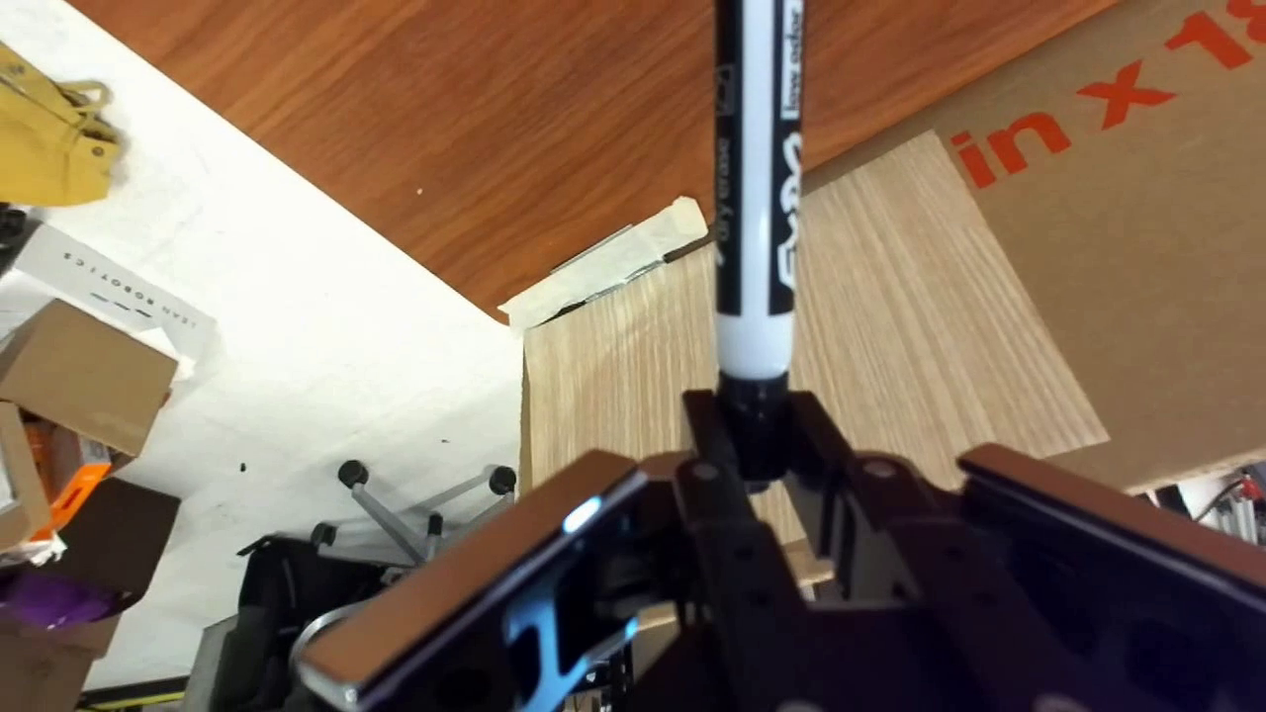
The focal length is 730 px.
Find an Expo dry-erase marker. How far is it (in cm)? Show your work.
Pixel: (757, 198)
Edge pixels: (714, 241), (796, 241)
Size in the image = 796 - 714 = 82 px
True size ≈ 1.7 cm
Depth = focal length · true size / size in the image = 730 · 1.7 / 82 = 15.1 cm
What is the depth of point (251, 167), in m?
1.101
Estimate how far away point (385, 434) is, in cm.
162.0
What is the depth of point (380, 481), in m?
1.774
